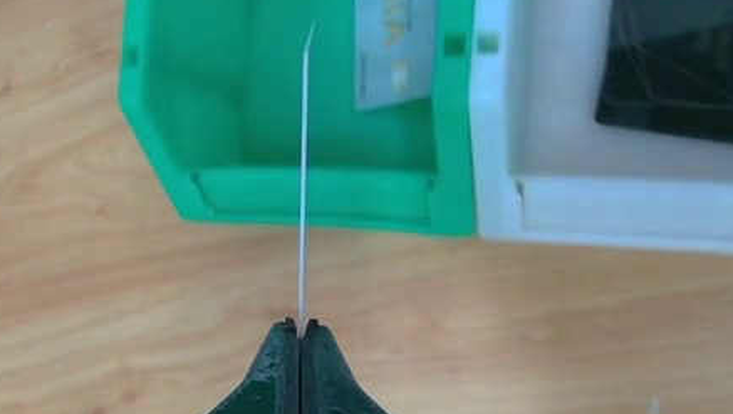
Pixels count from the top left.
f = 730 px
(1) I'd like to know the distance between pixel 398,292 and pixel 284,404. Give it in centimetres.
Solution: Going straight from pixel 398,292 to pixel 284,404 covers 20.4 centimetres.
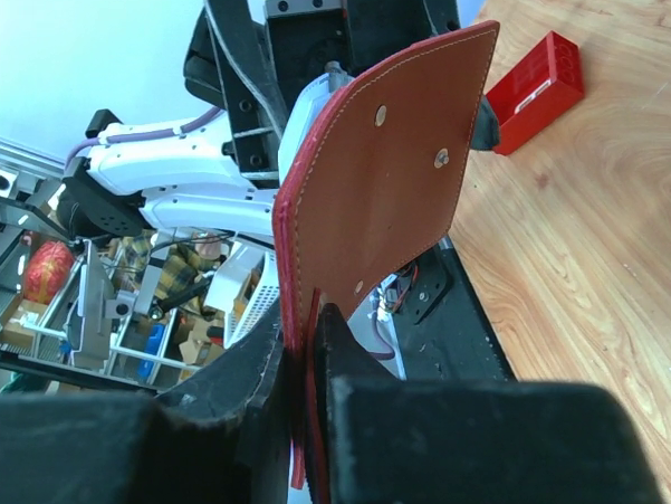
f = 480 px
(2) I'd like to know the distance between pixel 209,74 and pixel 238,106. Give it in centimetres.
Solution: Going straight from pixel 209,74 to pixel 238,106 covers 9.6 centimetres.
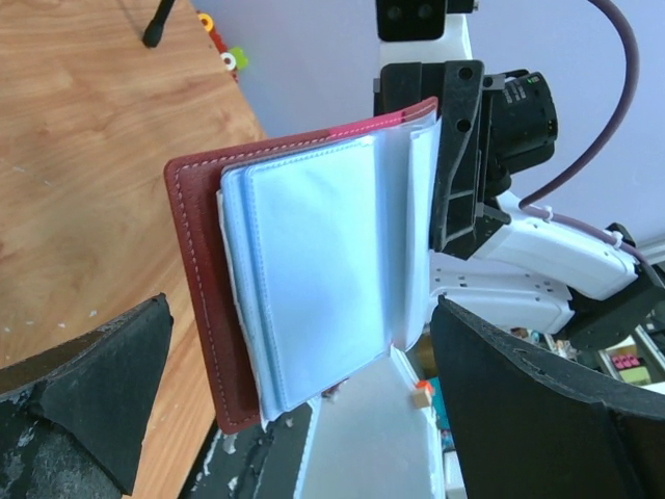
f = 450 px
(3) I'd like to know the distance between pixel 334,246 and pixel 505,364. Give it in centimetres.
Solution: Going straight from pixel 334,246 to pixel 505,364 covers 7.9 centimetres.
